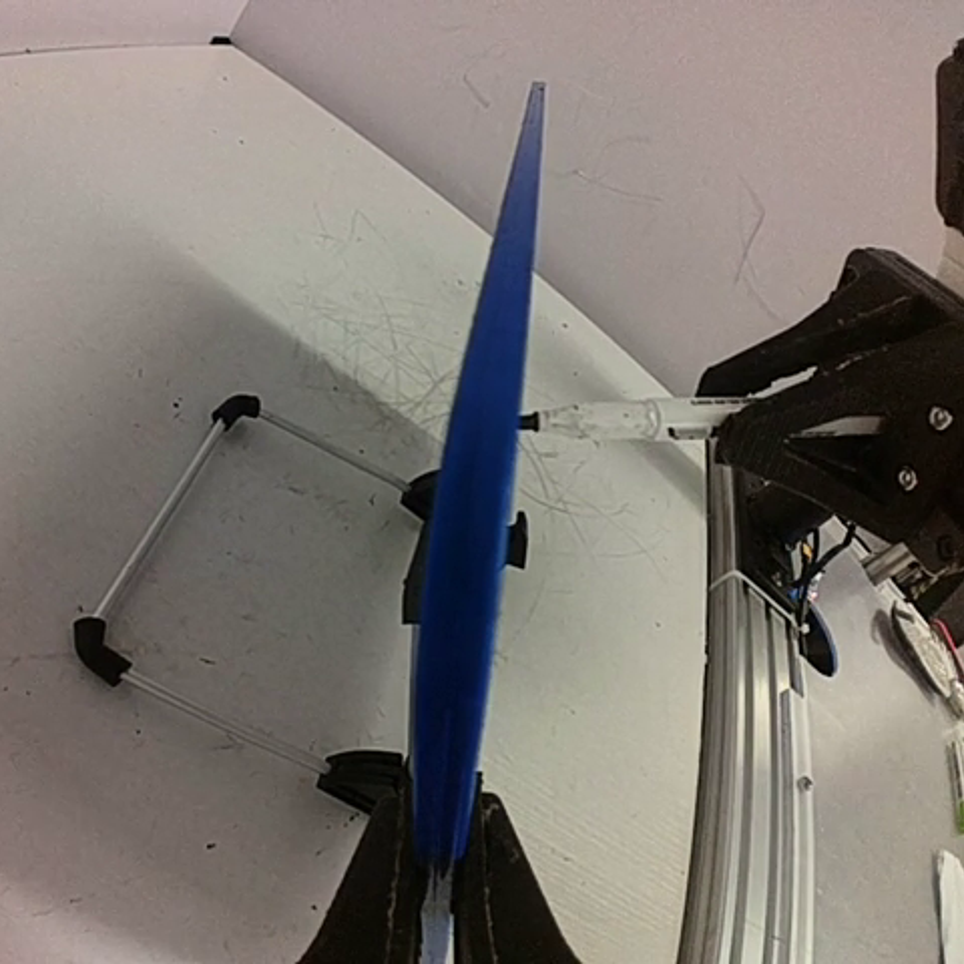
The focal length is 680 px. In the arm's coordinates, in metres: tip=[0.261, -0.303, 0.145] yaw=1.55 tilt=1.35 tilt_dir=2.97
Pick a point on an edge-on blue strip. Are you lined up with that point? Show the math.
Edge-on blue strip: pixel (483, 503)
Going straight down, the gripper lands at: (197, 924)
Offset right in the image ≈ -0.032 m (as if seen from straight overhead; perspective puts the point's pixel right of the landing spot)
Offset up in the image ≈ 0.002 m
Image right, in the arm's axes = (cos(yaw), sin(yaw)) = (cos(1.55), sin(1.55)) = (0.021, 1.000)
Image up, in the arm's axes = (-sin(yaw), cos(yaw)) = (-1.000, 0.021)
Move = offset right · image right + offset up · image up = -0.032 · (0.021, 1.000) + 0.002 · (-1.000, 0.021) = (-0.003, -0.032) m
Target = tip + move = (0.261, -0.303) + (-0.003, -0.032) = (0.258, -0.335) m
Distance to move = √((-0.003)² + (-0.032)²) = 0.032 m
Lined up (within 0.02 m)? 0.032 ≥ 0.02, so no
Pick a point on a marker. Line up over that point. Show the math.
Marker: pixel (625, 418)
Going straight down, the gripper lands at: (197, 924)
Offset right in the image ≈ 0.030 m
Offset up in the image ≈ 0.088 m
Image right, in the arm's axes = (cos(yaw), sin(yaw)) = (cos(1.55), sin(1.55)) = (0.021, 1.000)
Image up, in the arm's axes = (-sin(yaw), cos(yaw)) = (-1.000, 0.021)
Move = offset right · image right + offset up · image up = 0.030 · (0.021, 1.000) + 0.088 · (-1.000, 0.021) = (-0.087, 0.032) m
Target = tip + move = (0.261, -0.303) + (-0.087, 0.032) = (0.174, -0.271) m
Distance to move = √((-0.087)² + 0.032²) = 0.093 m
Lined up to begin with (within 0.02 m)? 0.093 ≥ 0.02, so no
